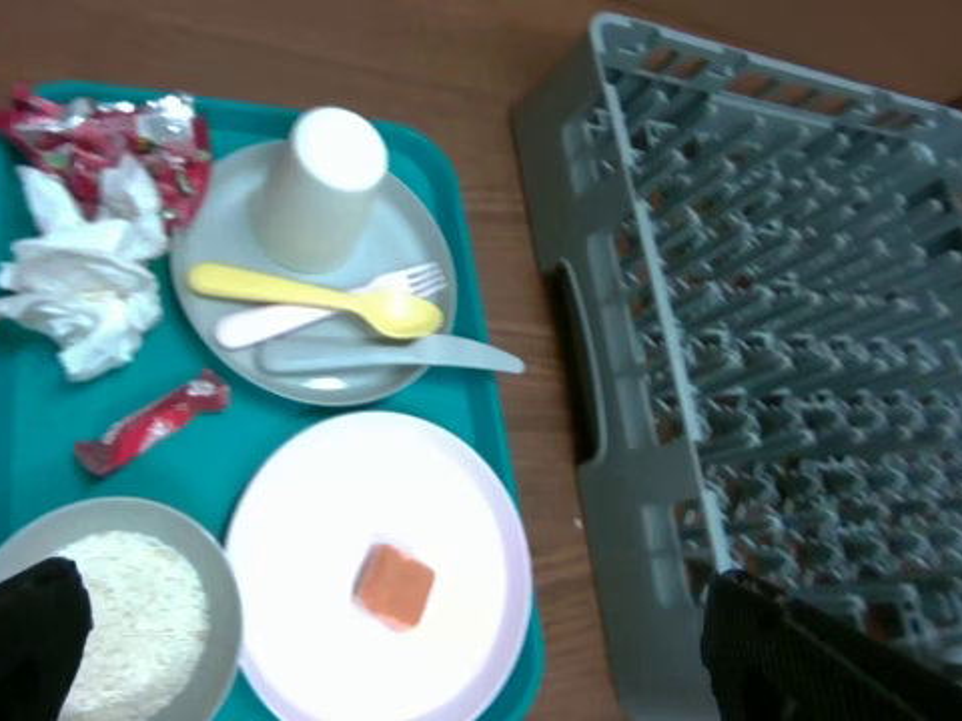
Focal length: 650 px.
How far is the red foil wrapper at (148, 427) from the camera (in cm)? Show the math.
Actual size ~ 8.3 cm
Endpoints: (84, 464), (225, 384)
Size in pixels = sqrt((225 - 84)**2 + (464 - 384)**2) = 162 px
Depth = focal length * actual size / size in pixels = 650 * 8.3 / 162 = 33.3 cm
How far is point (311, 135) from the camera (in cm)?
36.2
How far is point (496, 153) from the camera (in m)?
0.538
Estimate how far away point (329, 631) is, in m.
0.363
